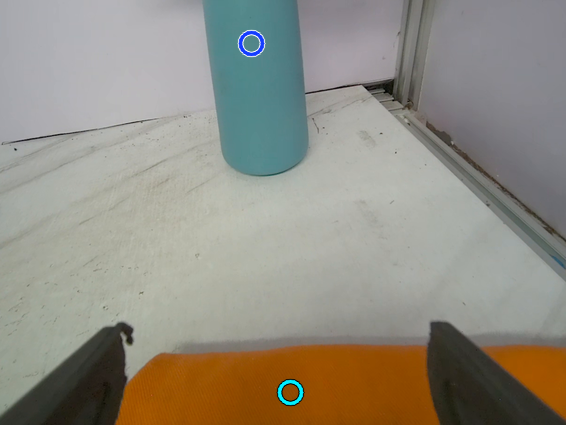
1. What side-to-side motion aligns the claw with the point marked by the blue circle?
2.2 cm to the left
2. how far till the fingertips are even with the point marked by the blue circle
23.5 cm
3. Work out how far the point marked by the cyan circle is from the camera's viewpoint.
15.5 cm
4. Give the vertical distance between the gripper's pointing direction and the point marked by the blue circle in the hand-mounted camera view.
5.4 cm up
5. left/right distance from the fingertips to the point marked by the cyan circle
0.8 cm to the right
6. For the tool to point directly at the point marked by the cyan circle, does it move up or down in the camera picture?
down
